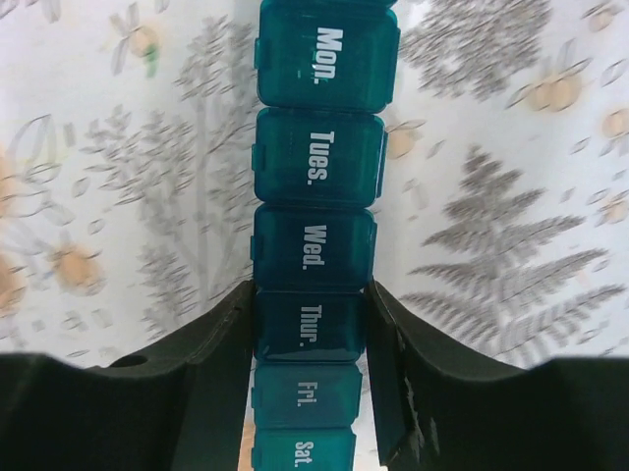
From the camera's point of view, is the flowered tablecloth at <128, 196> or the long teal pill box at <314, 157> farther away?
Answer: The flowered tablecloth
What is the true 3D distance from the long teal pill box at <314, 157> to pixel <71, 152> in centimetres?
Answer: About 9 centimeters
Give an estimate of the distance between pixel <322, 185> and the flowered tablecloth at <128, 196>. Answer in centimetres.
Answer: About 8 centimeters
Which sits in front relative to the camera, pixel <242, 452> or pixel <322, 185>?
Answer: Pixel <322, 185>
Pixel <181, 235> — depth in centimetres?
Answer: About 15 centimeters
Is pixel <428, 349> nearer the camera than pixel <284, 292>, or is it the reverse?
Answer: Pixel <428, 349>
